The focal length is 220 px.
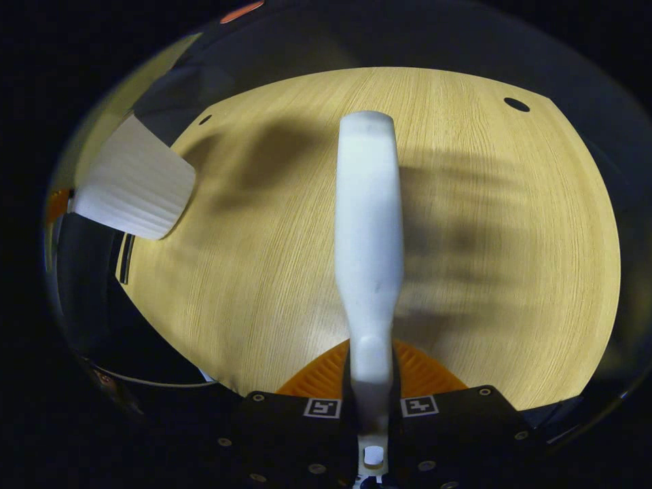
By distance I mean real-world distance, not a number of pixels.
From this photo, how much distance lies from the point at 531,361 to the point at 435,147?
0.852 feet

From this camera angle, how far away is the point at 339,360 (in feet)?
0.339

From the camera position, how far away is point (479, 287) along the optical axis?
14.6 centimetres

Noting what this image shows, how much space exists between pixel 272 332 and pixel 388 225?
0.163 meters

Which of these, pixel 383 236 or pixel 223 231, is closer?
pixel 383 236

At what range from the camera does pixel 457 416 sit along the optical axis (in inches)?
1.69

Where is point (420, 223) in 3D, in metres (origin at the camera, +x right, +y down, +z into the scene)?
(0.081, -0.023, 0.183)

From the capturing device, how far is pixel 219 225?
260 mm

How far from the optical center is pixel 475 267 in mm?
153

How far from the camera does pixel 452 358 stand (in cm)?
13.6

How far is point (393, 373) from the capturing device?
0.087 m

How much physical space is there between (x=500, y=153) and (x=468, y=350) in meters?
0.229

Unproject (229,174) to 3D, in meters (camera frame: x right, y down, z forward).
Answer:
(-0.139, -0.116, 0.287)

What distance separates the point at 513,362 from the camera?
0.367 ft

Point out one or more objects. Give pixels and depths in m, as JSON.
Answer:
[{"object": "small white broom", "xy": [368, 224], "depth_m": 0.103}, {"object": "wooden desktop", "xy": [504, 272], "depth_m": 0.141}]

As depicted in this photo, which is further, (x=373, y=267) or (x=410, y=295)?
(x=410, y=295)

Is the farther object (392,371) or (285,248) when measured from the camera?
(285,248)

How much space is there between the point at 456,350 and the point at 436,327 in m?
0.029
